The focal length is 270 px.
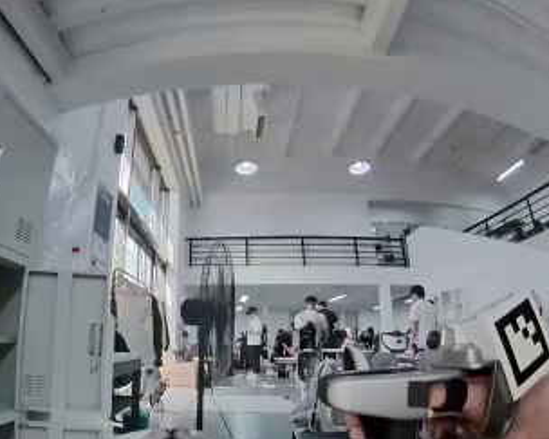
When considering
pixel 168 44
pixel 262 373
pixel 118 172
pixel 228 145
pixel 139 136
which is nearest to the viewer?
pixel 168 44

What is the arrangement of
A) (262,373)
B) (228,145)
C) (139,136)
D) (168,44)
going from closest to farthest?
1. (168,44)
2. (139,136)
3. (262,373)
4. (228,145)

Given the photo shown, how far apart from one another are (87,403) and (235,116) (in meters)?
5.35

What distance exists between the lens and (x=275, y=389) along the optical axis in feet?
13.17

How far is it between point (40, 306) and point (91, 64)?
1573 millimetres

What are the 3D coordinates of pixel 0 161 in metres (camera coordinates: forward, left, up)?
(0.492, 0.667, 0.209)

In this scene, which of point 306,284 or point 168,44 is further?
point 306,284

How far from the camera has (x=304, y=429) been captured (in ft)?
3.81

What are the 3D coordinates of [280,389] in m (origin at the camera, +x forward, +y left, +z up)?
(4.018, -0.272, -2.680)

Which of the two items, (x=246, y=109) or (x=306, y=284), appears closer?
(x=246, y=109)

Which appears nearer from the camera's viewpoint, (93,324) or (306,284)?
(93,324)

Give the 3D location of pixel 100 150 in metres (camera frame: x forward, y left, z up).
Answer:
(2.036, 1.388, 0.665)

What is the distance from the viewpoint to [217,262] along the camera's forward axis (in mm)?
1398

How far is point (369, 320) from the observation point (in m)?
6.76

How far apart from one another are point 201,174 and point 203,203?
705 millimetres

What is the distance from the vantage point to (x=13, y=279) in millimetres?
559

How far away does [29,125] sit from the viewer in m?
0.63

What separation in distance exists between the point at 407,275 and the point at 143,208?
6.12m

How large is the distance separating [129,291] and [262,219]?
15.469ft

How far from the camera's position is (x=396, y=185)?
726.5cm

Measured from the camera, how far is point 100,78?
4.605 ft

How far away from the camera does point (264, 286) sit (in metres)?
6.20

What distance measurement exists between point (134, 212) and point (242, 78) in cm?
272.3
